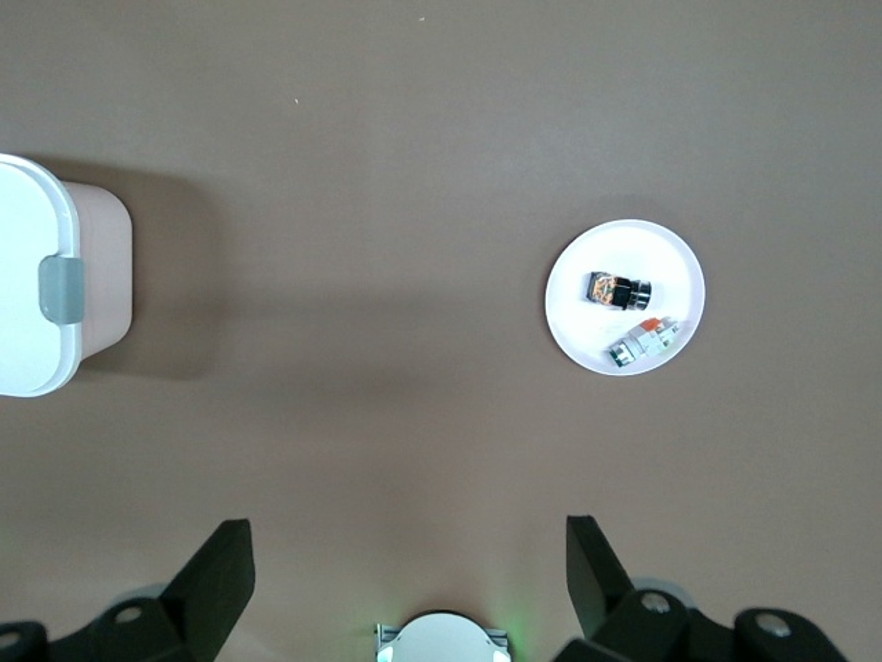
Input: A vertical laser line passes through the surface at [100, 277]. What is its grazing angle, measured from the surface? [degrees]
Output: 12 deg
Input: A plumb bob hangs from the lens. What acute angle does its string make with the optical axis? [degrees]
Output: 13 deg
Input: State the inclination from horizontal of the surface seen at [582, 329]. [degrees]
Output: 2 deg
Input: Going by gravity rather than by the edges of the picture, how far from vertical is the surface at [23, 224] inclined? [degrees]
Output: 88 deg
